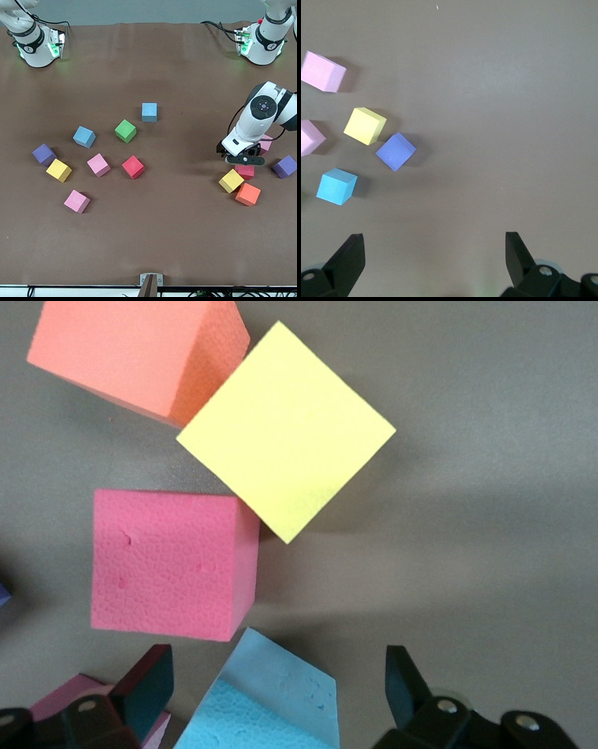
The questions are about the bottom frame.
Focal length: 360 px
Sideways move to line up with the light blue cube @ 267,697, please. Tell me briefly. Roughly 0.4 cm to the left for the light blue cube @ 267,697.
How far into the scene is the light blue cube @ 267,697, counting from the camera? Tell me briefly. Approximately 15.4 cm.
